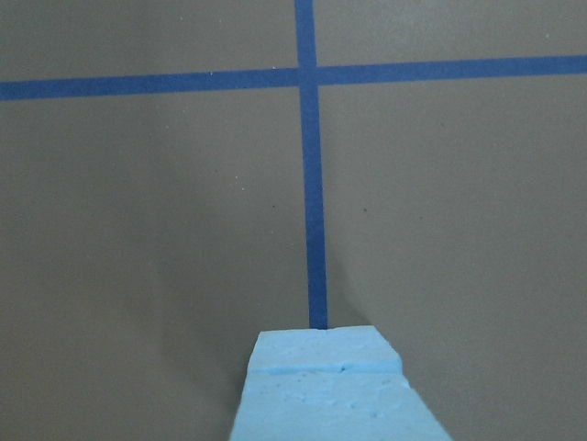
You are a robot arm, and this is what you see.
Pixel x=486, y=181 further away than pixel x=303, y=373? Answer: yep
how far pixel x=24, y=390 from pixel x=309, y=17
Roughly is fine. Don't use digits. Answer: twenty-five centimetres
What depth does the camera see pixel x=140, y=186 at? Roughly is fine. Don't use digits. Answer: twenty-three centimetres
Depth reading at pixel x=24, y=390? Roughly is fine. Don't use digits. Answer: twenty-three centimetres
